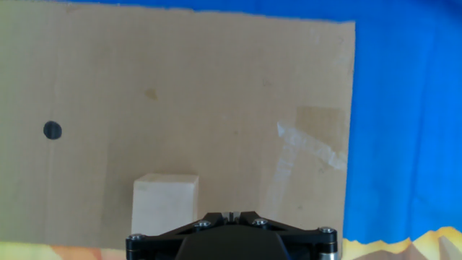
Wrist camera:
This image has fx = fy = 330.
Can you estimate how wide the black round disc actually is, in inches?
0.9
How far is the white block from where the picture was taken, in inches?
12.8
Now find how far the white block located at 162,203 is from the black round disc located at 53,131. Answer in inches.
6.7
